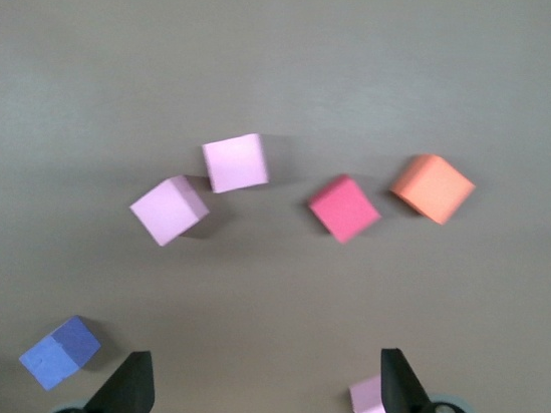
1. What's the camera's distance to pixel (319, 389) in centimetres? No need to be exact. Reply in plain English.
Pixel (319, 389) is at a depth of 57 cm.
2. What's the camera's distance to pixel (20, 406) in centimetres? No need to be exact. Reply in plain English.
Pixel (20, 406) is at a depth of 60 cm.
3. What's the camera's distance to pixel (238, 390) in centimetres? No need to be exact. Reply in plain English.
Pixel (238, 390) is at a depth of 58 cm.
4. What's the camera's distance to pixel (391, 122) in centimetres? No need to be exact. Reply in plain English.
Pixel (391, 122) is at a depth of 50 cm.
5. What's the camera's distance to pixel (521, 188) in centimetres? No need to be exact. Reply in plain English.
Pixel (521, 188) is at a depth of 51 cm.
